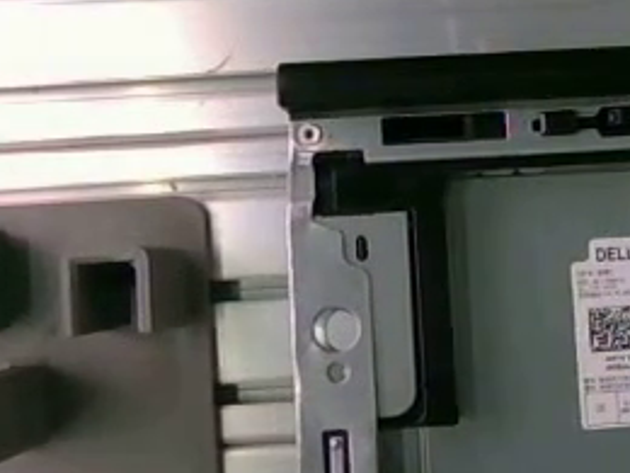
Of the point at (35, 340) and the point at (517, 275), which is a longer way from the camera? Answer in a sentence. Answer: Comparing how far the point at (35, 340) and the point at (517, 275) are from the camera, the farther is the point at (35, 340).
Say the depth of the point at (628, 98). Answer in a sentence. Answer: The photo places the point at (628, 98) at a depth of 7.9 inches.
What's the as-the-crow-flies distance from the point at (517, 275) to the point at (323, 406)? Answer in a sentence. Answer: As the crow flies, the point at (517, 275) to the point at (323, 406) is 2.0 inches.
